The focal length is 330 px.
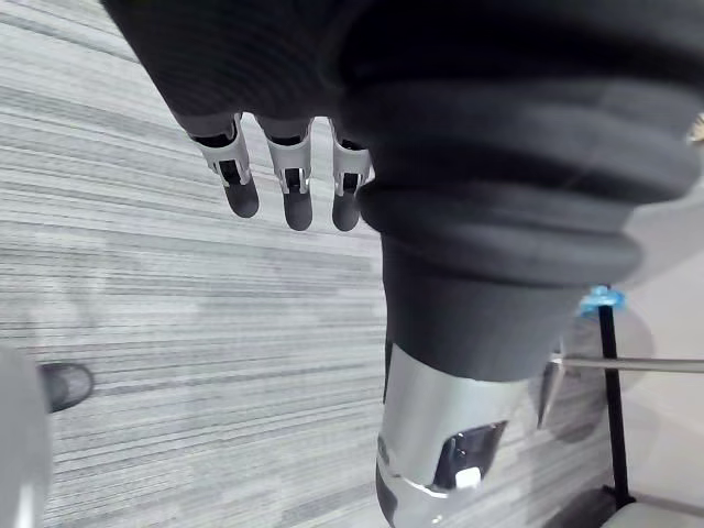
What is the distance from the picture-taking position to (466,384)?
0.071 m

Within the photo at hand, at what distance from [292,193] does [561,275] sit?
0.447 ft

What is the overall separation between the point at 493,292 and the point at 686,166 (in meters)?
0.034

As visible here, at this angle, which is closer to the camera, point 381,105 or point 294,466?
point 381,105

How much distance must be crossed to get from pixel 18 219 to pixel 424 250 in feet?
1.957

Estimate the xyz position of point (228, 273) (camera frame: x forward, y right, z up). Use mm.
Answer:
(571, -227, 2)

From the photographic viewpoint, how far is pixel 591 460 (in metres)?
1.280

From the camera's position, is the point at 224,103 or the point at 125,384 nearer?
the point at 224,103

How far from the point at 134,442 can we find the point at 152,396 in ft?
0.213

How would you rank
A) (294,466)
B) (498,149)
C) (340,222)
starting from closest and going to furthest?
(498,149), (340,222), (294,466)

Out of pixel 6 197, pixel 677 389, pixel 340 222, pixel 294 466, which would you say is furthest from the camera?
pixel 677 389

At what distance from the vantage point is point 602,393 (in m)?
1.385

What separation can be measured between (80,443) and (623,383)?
178.0cm

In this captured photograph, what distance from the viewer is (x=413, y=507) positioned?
0.092m

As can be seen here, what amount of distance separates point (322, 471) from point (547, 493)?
0.879 m

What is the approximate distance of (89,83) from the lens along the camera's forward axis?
49.1 centimetres

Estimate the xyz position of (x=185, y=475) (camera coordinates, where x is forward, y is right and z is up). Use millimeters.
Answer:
(510, -268, -308)

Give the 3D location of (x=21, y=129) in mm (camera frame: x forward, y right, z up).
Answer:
(443, -459, 197)

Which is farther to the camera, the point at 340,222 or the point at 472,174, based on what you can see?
the point at 340,222

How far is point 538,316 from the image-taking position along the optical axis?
6.4cm

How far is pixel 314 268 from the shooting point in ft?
2.177

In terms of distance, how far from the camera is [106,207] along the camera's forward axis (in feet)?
1.597

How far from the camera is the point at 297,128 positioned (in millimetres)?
109
